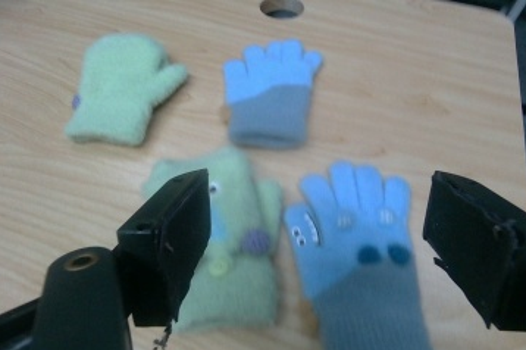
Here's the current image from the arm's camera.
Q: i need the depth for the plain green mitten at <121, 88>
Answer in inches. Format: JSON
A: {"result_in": 10}
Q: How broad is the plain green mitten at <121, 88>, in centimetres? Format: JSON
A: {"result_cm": 7}
